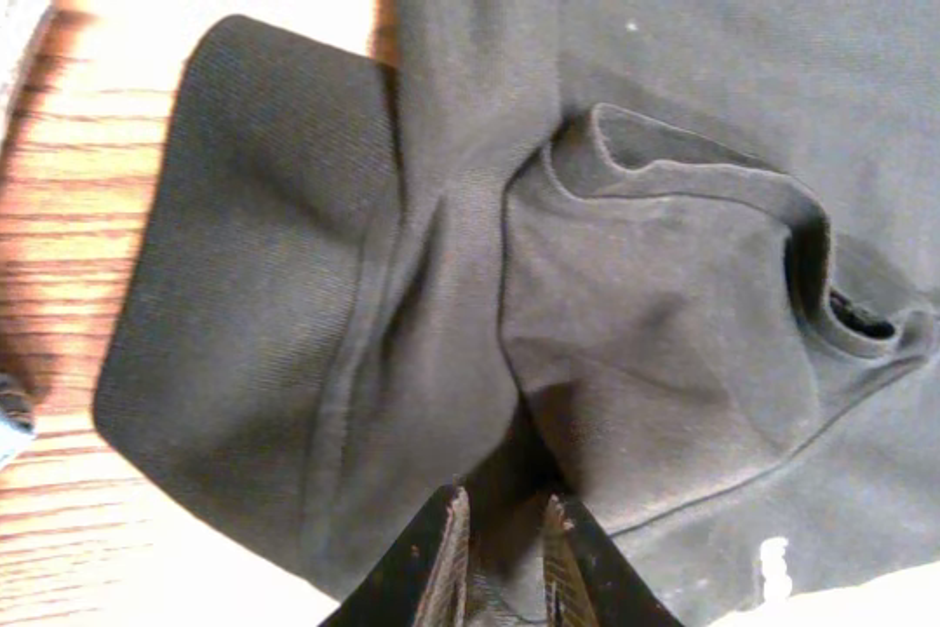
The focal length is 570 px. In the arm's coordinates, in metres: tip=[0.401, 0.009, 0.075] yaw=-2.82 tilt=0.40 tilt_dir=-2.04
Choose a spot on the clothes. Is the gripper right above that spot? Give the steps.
Clothes: at (683, 262)
Where the gripper would land: (432, 385)
Error right in the image ≈ 0.080 m
Error up in the image ≈ 0.035 m
Image right, in the arm's axes = (cos(yaw), sin(yaw)) = (cos(-2.82), sin(-2.82)) = (-0.949, -0.316)
Image up, in the arm's axes = (-sin(yaw), cos(yaw)) = (0.316, -0.949)
Move = error right × image right + error up × image up = 0.080 × (-0.949, -0.316) + 0.035 × (0.316, -0.949) = (-0.065, -0.058) m
Target = tip + move = (0.401, 0.009) + (-0.065, -0.058) = (0.336, -0.049) m
Distance to move = √((-0.065)² + (-0.058)²) = 0.087 m
Lined up (within 0.02 m)? 0.087 ≥ 0.02, so no
